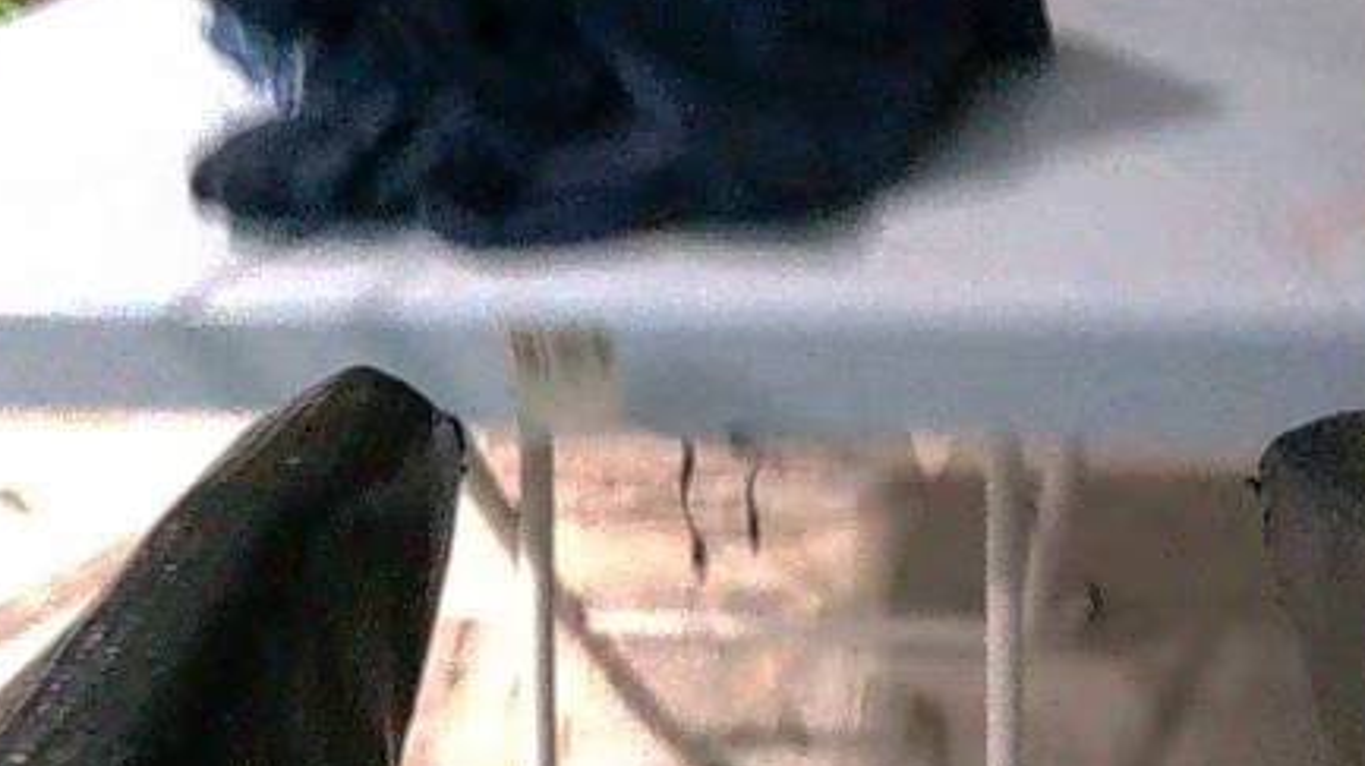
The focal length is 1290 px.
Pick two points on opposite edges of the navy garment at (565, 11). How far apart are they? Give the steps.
Physical size ≈ 27.6 cm
Edge pixels: (228, 11), (1041, 11)
Size in pixels = 1041 - 228 = 813 px
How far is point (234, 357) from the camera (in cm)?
35.4
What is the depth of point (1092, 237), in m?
0.365
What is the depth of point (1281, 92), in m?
0.460
